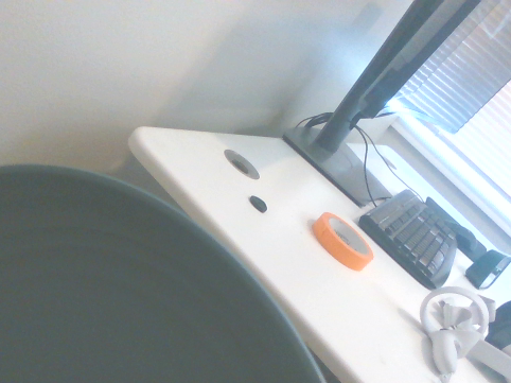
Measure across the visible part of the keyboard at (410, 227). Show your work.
Physical span ≈ 19.2 cm
Edges: (385, 203), (452, 266)
Span in the image = √((452 - 385)² + (266 - 203)²) = 92 px
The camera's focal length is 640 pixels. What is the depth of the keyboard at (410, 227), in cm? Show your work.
Distance from the camera = focal length × physical span / span in the image = 640 × 19.2 / 92 = 133.6 cm
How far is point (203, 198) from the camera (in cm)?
81.1
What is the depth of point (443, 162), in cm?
209.0
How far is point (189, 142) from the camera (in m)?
0.926
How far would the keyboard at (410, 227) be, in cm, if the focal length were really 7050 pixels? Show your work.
Distance from the camera = focal length × physical span / span in the image = 7050 × 19.2 / 92 = 1471.3 cm
